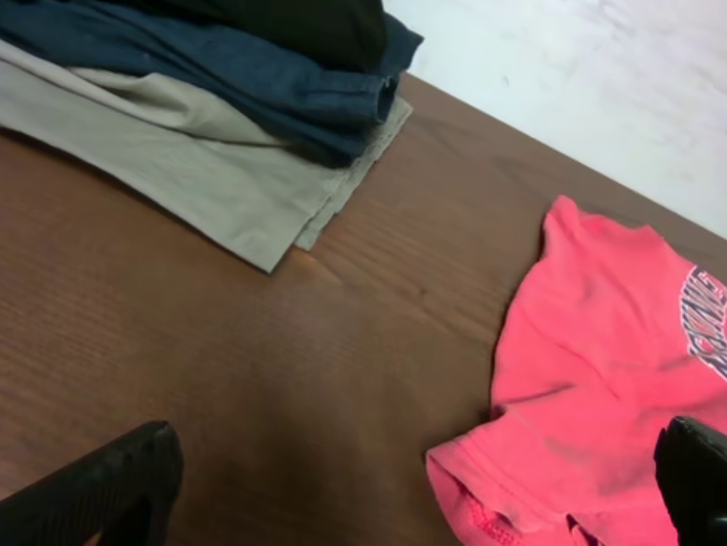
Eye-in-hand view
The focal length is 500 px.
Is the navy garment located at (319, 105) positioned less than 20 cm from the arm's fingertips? no
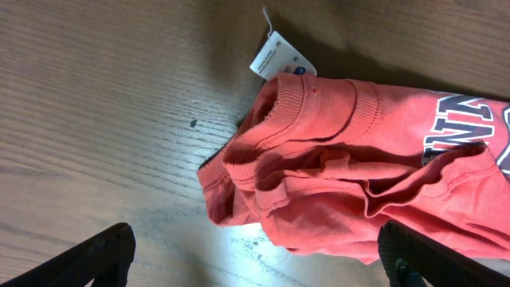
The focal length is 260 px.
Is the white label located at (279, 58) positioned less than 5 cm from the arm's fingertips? no
